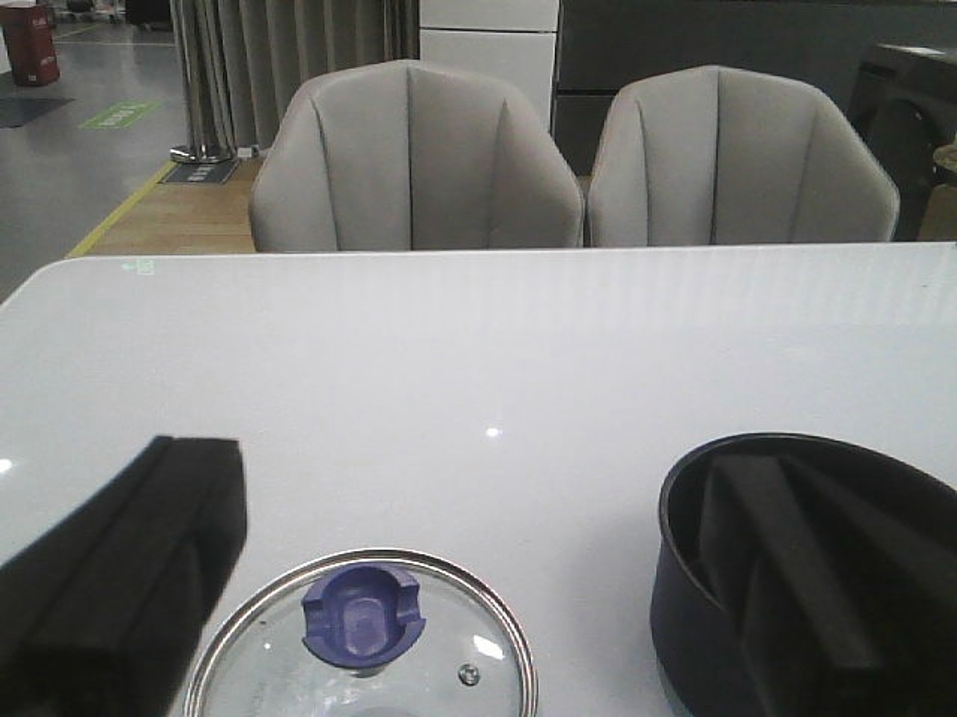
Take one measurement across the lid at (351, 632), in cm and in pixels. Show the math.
Physical span ~ 16.4 cm
Opposite edges: (219, 632), (521, 632)
Span in pixels = 521 - 219 = 302 px
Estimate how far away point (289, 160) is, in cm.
103.5
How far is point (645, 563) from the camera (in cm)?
45.1
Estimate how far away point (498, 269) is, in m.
0.857
